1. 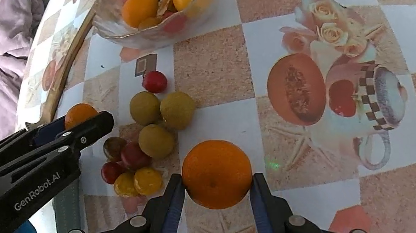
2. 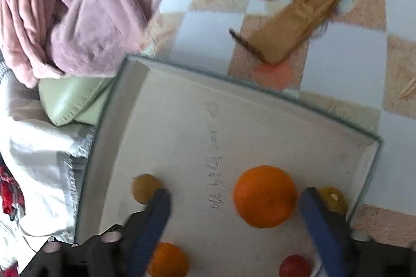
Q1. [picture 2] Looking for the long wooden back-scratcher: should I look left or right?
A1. right

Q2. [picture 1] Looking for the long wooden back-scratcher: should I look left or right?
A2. left

